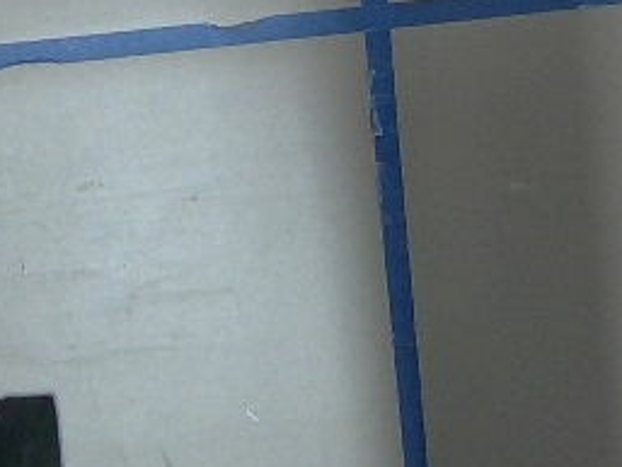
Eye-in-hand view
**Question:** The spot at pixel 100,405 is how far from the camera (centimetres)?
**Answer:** The camera is 47.7 cm from the spot at pixel 100,405.

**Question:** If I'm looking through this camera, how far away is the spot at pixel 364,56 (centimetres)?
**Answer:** 42.7 cm.

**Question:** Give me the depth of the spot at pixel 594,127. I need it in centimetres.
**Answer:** The depth is 43.6 cm.

